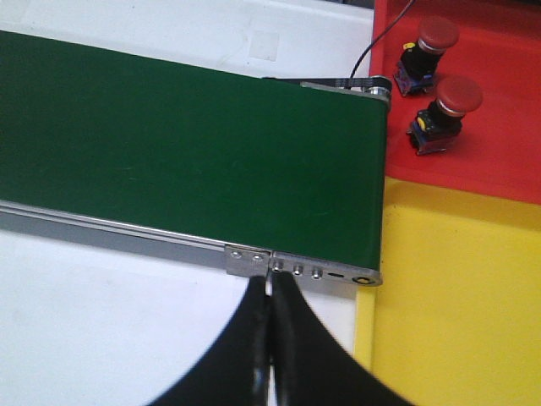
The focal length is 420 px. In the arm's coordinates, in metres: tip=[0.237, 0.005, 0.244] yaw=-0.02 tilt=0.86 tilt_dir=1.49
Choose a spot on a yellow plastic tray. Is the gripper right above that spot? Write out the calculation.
Yellow plastic tray: pixel (450, 336)
Spot straight below the gripper: (256, 380)
Error right in the image ≈ 0.157 m
Error up in the image ≈ 0.032 m
Image right, in the arm's axes = (cos(yaw), sin(yaw)) = (cos(-0.02), sin(-0.02)) = (1.000, -0.020)
Image up, in the arm's axes = (-sin(yaw), cos(yaw)) = (0.020, 1.000)
Move = error right × image right + error up × image up = 0.157 × (1.000, -0.020) + 0.032 × (0.020, 1.000) = (0.158, 0.029) m
Target = tip + move = (0.237, 0.005) + (0.158, 0.029) = (0.395, 0.034) m
Length of the move = √(0.158² + 0.029²) = 0.161 m
Lined up (within 0.02 m)? 0.161 ≥ 0.02, so no
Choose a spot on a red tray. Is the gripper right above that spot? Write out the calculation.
Red tray: pixel (493, 160)
Spot straight below the gripper: (256, 380)
Error right in the image ≈ 0.235 m
Error up in the image ≈ 0.199 m
Image right, in the arm's axes = (cos(yaw), sin(yaw)) = (cos(-0.02), sin(-0.02)) = (1.000, -0.020)
Image up, in the arm's axes = (-sin(yaw), cos(yaw)) = (0.020, 1.000)
Move = error right × image right + error up × image up = 0.235 × (1.000, -0.020) + 0.199 × (0.020, 1.000) = (0.239, 0.194) m
Target = tip + move = (0.237, 0.005) + (0.239, 0.194) = (0.476, 0.199) m
Length of the move = √(0.239² + 0.194²) = 0.308 m
Lined up (within 0.02 m)? 0.308 ≥ 0.02, so no
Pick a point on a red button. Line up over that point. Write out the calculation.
Red button: pixel (438, 33)
Spot straight below the gripper: (256, 380)
Error right in the image ≈ 0.164 m
Error up in the image ≈ 0.284 m
Image right, in the arm's axes = (cos(yaw), sin(yaw)) = (cos(-0.02), sin(-0.02)) = (1.000, -0.020)
Image up, in the arm's axes = (-sin(yaw), cos(yaw)) = (0.020, 1.000)
Move = error right × image right + error up × image up = 0.164 × (1.000, -0.020) + 0.284 × (0.020, 1.000) = (0.170, 0.281) m
Target = tip + move = (0.237, 0.005) + (0.170, 0.281) = (0.407, 0.286) m
Length of the move = √(0.170² + 0.281²) = 0.328 m
Lined up before moving (within 0.02 m)? 0.328 ≥ 0.02, so no
